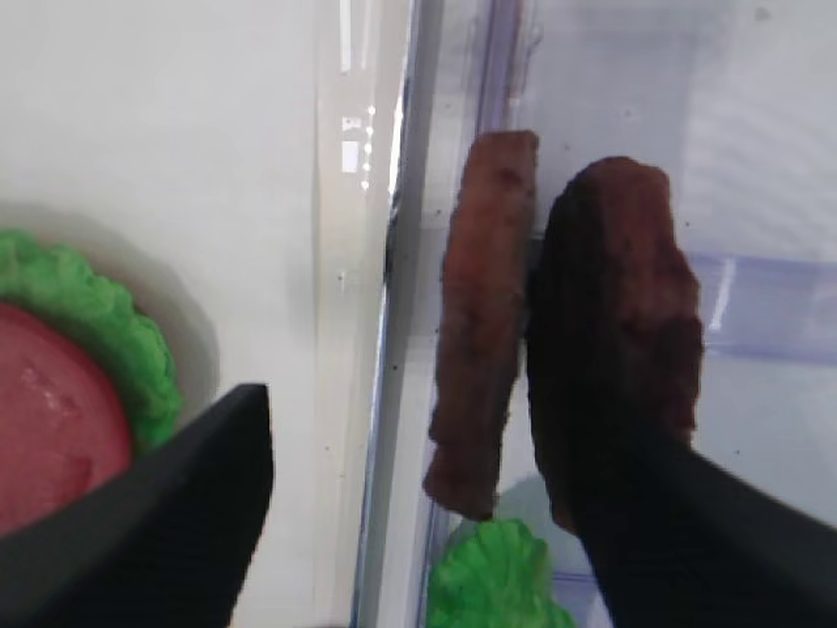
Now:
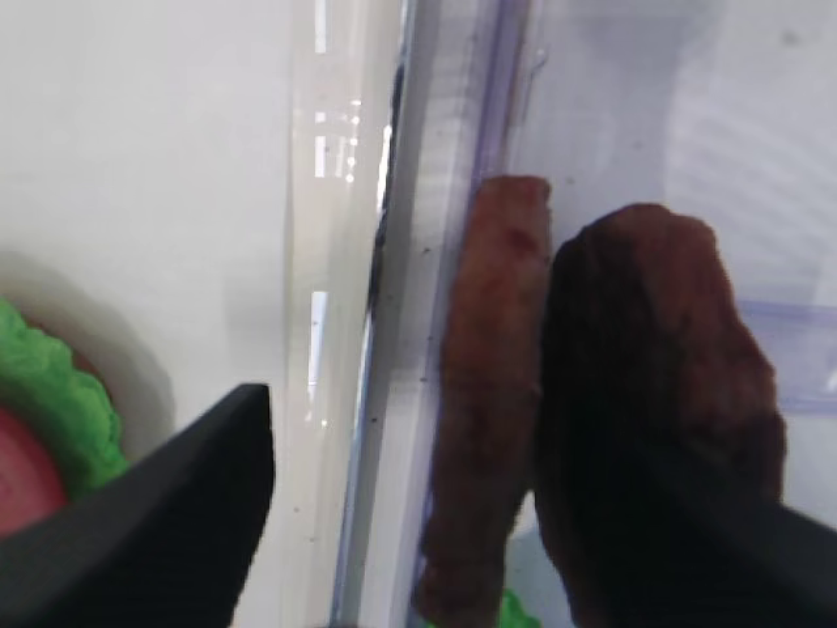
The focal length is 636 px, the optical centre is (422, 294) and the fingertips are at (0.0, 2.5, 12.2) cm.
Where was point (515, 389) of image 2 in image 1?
[501, 292]
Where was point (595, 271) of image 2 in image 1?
[572, 214]
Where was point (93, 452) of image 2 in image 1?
[151, 385]
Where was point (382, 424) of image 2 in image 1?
[402, 373]
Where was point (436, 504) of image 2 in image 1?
[440, 393]
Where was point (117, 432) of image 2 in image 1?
[171, 368]
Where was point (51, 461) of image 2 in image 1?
[115, 392]
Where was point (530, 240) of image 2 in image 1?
[517, 177]
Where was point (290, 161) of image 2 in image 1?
[317, 145]
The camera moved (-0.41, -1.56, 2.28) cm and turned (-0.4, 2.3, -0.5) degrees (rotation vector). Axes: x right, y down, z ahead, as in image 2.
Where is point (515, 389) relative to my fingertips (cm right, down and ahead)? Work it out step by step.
Match in image 1: (501, 292)
Lens distortion: small
Without the rotation = (501, 292) rotated by (0.4, -2.3, 0.5) degrees = (475, 288)
Shift in y = 288 - 389 = -101 px
Pixels from centre = 288 - 294 = -6 px
Depth = (focal length × move down - pixels from centre × move ahead) / shift = (636 × (-1.56) - (-6) × 2.28) / (-101) = (-992.16 - (-13.68)) / (-101) = -978.48 / (-101) = 9.7 cm
Right of the camera = (x - centre x) × depth / focal length = (515 - 422) × 9.7 / 636 = 1.4 cm
Down from the camera = (y - centre y) × depth / focal length = (389 - 294) × 9.7 / 636 = 1.4 cm
From the fingertips = (right, down, depth) - fingertips = (1.4, 1.4, 9.7) - (0.0, 2.5, 12.2) = (1.4, -1.1, -2.5) cm
Between the fingers? no
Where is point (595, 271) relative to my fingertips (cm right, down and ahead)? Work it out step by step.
Match in image 1: (572, 214)
Lens distortion: small
Without the rotation = (572, 214) rotated by (0.4, -2.3, 0.5) degrees = (546, 211)
Shift in y = 211 - 271 = -60 px
Pixels from centre = 211 - 294 = -83 px
Depth = (focal length × move down - pixels from centre × move ahead) / shift = (636 × (-1.56) - (-83) × 2.28) / (-60) = (-992.16 - (-189.24)) / (-60) = -802.92 / (-60) = 13.4 cm
Right of the camera = (x - centre x) × depth / focal length = (595 - 422) × 13.4 / 636 = 3.6 cm
Down from the camera = (y - centre y) × depth / focal length = (271 - 294) × 13.4 / 636 = -0.5 cm
From the fingertips = (right, down, depth) - fingertips = (3.6, -0.5, 13.4) - (0.0, 2.5, 12.2) = (3.6, -3.0, 1.2) cm
Between the fingers? no
